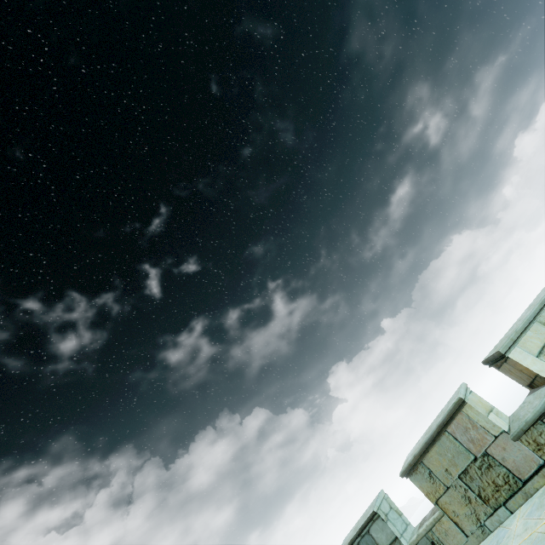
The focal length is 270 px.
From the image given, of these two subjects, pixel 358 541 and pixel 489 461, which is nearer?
pixel 489 461

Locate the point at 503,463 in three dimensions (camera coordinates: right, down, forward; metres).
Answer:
(3.89, 3.22, 4.59)

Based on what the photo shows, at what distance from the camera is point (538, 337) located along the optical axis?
5.09 metres

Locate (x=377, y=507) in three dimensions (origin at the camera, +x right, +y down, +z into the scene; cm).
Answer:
(246, 549, 637)

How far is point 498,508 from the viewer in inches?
183

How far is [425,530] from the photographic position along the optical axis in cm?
550

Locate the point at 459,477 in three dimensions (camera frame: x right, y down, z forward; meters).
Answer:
(3.48, 3.81, 5.07)

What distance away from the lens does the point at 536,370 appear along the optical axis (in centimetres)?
472

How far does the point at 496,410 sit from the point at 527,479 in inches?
40.0

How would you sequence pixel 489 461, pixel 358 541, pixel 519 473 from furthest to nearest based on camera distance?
pixel 358 541, pixel 489 461, pixel 519 473

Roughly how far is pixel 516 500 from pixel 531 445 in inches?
39.4

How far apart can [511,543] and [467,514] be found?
1.32 meters

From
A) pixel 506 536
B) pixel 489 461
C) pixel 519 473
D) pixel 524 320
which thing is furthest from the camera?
pixel 524 320

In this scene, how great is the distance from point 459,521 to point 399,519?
1705mm

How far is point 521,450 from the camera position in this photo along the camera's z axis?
4.42 metres

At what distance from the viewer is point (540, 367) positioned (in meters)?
4.73

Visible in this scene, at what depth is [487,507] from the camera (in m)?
4.76

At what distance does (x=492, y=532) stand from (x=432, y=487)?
3.20 feet

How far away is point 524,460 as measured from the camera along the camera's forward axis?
4391mm

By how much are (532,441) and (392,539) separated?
391cm

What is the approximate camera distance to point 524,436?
14.4ft

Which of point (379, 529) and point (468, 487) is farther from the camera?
point (379, 529)

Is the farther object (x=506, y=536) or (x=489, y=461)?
(x=489, y=461)
